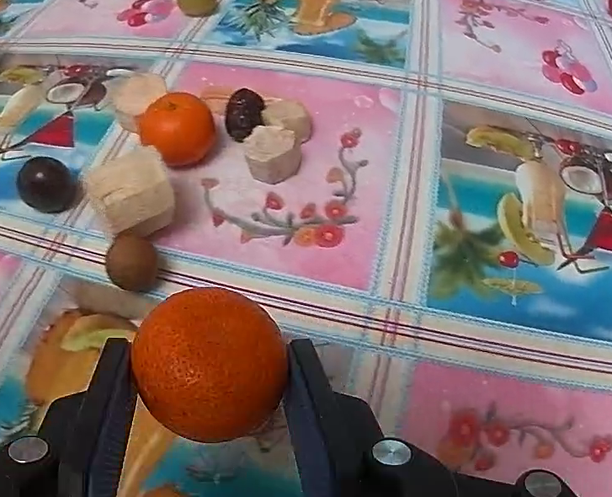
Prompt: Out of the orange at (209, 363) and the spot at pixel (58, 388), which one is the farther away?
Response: The spot at pixel (58, 388).

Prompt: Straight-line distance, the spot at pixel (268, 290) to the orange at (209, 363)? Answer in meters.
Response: About 0.10 meters.

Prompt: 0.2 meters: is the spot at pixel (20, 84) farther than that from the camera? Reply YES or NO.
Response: YES.

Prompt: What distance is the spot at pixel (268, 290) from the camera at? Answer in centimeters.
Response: About 20 centimeters.

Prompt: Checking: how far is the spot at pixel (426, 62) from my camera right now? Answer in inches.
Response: About 11 inches.

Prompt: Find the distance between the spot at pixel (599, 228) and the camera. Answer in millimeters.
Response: About 218 millimeters.

